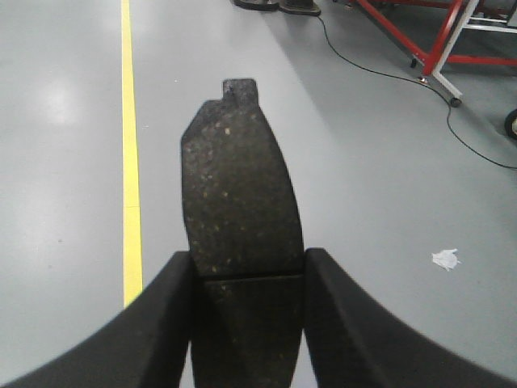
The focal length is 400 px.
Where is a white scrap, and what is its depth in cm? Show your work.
Position in the image: (446, 259)
Endpoints: (443, 250), (449, 270)
Size in the image = √((449 − 443)² + (270 − 250)²) = 21 px
Actual size ≈ 8.1 cm
Distance = focal length × actual size / size in the image = 400 × 8.1 / 21 = 154.3 cm
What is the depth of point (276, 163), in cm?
12.3
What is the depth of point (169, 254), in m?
1.304
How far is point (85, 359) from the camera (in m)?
0.070
